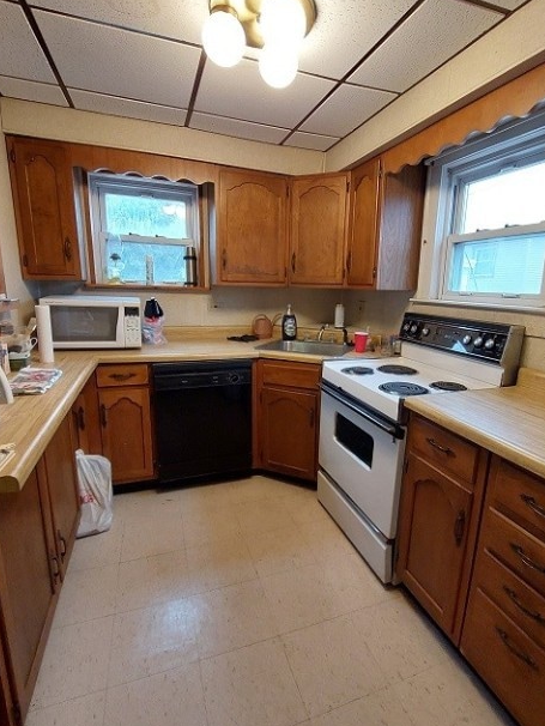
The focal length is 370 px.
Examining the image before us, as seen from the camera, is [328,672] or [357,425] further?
[357,425]

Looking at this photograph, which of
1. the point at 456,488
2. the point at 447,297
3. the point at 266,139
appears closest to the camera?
the point at 456,488

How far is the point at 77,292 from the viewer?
2680mm

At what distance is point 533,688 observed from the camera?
1004 millimetres

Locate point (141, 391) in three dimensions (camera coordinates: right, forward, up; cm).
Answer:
(-77, 229, -17)

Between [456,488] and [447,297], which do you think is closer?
[456,488]

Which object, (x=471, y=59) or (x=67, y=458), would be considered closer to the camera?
(x=471, y=59)

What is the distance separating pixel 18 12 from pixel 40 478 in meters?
1.72

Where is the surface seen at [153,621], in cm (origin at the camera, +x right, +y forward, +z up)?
(-47, 153, -103)

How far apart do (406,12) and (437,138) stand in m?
0.57

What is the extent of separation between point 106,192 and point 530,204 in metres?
2.62

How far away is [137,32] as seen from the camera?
4.93ft

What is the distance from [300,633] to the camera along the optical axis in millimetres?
1458

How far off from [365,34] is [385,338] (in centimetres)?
167

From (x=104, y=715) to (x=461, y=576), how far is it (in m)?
1.23

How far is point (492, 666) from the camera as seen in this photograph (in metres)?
1.14

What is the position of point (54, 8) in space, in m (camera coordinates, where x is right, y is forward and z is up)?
(-0.79, 1.39, 1.30)

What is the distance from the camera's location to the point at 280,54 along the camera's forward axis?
1.26m

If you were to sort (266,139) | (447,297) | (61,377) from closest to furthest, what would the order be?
(61,377) → (447,297) → (266,139)

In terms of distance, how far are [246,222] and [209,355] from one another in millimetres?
1018

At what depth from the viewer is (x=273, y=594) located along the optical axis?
164cm

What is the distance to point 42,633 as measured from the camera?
134 cm

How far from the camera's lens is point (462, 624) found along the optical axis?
1262mm
